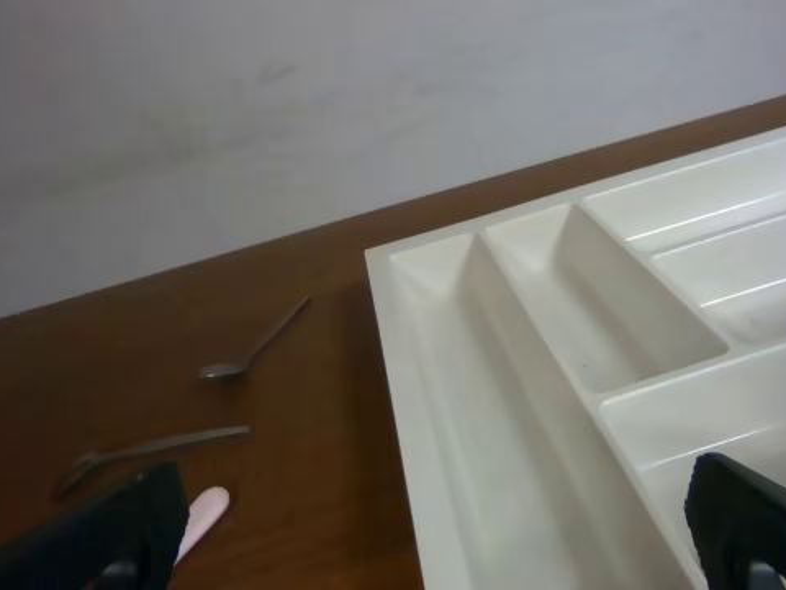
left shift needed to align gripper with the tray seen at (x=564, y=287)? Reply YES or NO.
NO
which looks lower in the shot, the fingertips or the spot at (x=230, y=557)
the spot at (x=230, y=557)
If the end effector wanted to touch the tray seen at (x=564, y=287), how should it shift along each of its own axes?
9.7 cm to the right, then 10.6 cm down, then 31.0 cm forward
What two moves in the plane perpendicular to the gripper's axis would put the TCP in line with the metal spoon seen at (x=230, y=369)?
16.7 cm to the left, then 16.5 cm down
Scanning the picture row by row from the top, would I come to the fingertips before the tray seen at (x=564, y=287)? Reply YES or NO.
NO
